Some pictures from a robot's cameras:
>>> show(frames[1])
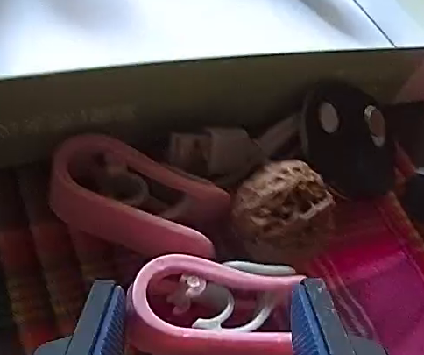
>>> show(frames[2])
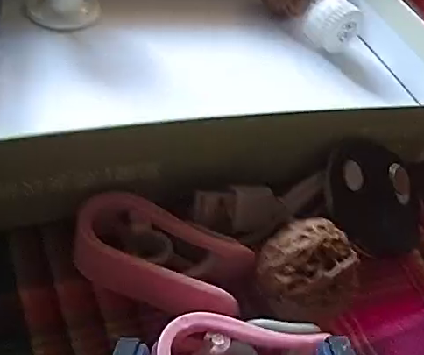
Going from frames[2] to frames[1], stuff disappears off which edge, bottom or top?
top
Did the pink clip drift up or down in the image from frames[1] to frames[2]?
down
